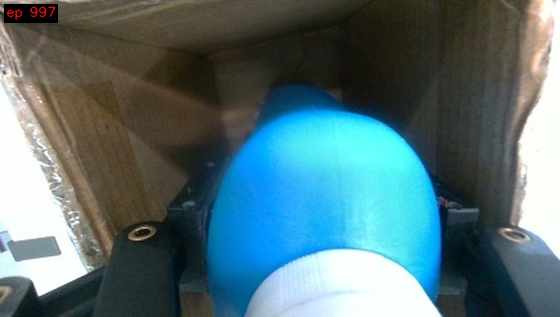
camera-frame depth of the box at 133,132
3.7in
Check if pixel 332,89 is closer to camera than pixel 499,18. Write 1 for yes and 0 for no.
0
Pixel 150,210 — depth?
3.7in
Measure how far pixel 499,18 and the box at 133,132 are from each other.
4.1in
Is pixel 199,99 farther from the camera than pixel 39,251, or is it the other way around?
pixel 39,251
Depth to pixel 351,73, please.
7.1in
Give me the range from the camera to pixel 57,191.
2.5in
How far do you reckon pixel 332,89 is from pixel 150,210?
6.3in
